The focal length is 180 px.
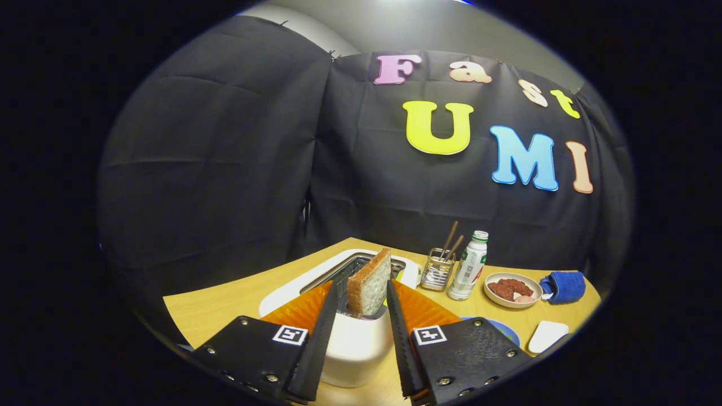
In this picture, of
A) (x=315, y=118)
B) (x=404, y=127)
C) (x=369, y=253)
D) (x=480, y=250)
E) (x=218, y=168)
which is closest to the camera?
(x=369, y=253)

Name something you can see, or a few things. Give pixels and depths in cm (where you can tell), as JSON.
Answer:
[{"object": "white bottle", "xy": [470, 265], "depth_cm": 33.0}, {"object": "blue cloth", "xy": [563, 286]}, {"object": "small clear holder", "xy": [437, 272]}, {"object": "wooden desk", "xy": [225, 304]}, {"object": "white toaster", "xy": [356, 349]}]

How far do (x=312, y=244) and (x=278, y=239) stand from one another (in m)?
0.216

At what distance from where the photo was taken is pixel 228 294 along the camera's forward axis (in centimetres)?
26.5

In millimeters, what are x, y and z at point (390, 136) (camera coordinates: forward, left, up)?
(721, -101, 340)

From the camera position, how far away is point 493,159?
0.576m

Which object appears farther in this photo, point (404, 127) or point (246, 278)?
point (404, 127)

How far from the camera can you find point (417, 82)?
0.665 metres

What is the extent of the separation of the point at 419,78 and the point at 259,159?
869mm

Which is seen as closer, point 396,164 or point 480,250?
point 480,250

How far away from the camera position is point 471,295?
1.179 feet

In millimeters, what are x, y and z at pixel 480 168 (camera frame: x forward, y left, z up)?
(602, -452, 172)

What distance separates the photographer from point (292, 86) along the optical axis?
24.01 inches

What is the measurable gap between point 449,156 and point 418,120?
22.7 cm

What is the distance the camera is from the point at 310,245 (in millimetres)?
919

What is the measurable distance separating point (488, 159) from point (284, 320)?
795 millimetres

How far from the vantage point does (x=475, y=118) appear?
0.584 meters

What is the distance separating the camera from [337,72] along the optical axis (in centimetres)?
76.5
